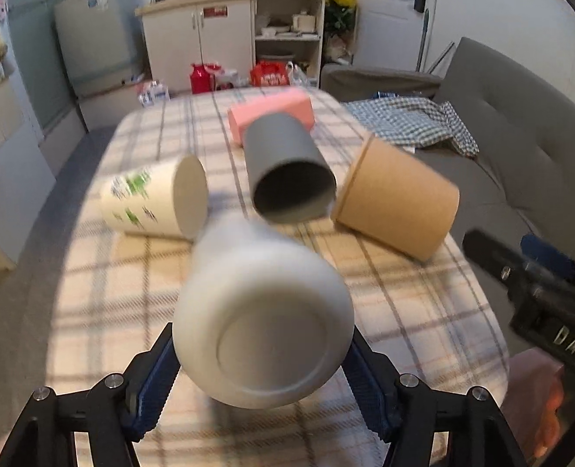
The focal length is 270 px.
[request] Any printed paper cup in view? Return JSON.
[reply] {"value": true}
[request] Give the pixel coordinates of a white cup. Return JSON.
[reply] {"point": [265, 322]}
[request] Depth to pixel (102, 395), please. Use centimeters. Return JSON.
[reply] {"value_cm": 5.4}
[request] Find the table. Give the pixel, then the depth in centimeters. Return JSON.
[reply] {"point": [104, 309], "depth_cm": 17.3}
[request] Estimate the camera's range to pixel (338, 198). Use centimeters. Return JSON.
[reply] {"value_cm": 19.7}
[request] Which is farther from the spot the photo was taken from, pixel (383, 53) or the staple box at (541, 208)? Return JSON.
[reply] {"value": null}
[request] Length of the straight line joining pixel (251, 45) and the grey cup at (290, 173) in centimeters? Return JSON.
[reply] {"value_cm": 171.1}
